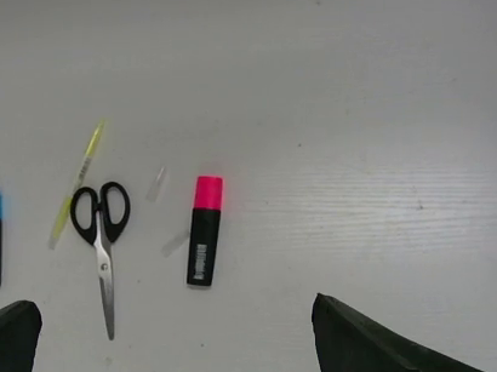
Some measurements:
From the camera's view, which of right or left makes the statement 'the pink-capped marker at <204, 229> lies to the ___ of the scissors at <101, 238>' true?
Right
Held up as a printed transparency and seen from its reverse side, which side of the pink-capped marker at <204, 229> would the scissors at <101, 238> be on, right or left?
Right
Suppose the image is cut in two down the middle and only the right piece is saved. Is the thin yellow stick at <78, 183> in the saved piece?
No
